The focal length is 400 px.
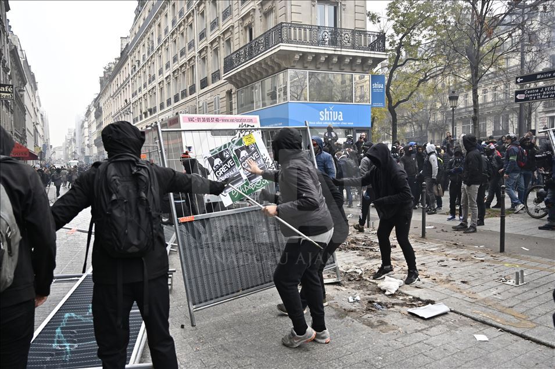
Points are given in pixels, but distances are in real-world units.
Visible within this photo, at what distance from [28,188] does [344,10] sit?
2466cm

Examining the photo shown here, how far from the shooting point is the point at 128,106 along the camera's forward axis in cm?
6500

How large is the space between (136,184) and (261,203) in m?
2.27

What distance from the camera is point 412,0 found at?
2198cm

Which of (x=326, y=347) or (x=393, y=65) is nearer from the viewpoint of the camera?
(x=326, y=347)

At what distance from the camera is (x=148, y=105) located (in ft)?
174

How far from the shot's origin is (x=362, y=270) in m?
5.97

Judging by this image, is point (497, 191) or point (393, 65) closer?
point (497, 191)

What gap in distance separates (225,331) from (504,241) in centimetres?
551

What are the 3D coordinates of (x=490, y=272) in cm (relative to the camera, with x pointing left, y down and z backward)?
(-295, 123, -556)

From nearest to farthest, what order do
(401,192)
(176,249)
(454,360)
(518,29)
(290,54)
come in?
(454,360), (401,192), (176,249), (518,29), (290,54)

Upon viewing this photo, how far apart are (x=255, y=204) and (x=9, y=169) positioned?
2.50m

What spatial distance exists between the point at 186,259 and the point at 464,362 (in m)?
2.68

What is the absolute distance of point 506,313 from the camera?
13.7 ft

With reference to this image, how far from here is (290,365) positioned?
3.33 metres

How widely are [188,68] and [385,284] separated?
35686 millimetres

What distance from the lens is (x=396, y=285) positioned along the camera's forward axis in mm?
5078

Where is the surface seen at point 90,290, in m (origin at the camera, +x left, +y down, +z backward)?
(2.45, 1.39, -5.24)

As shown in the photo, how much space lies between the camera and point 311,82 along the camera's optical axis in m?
23.4

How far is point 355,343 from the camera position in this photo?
3.69m

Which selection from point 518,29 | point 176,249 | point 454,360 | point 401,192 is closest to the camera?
point 454,360

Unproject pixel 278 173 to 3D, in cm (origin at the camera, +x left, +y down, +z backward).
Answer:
(-1, -11, -408)

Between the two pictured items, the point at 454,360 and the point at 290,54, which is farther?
the point at 290,54
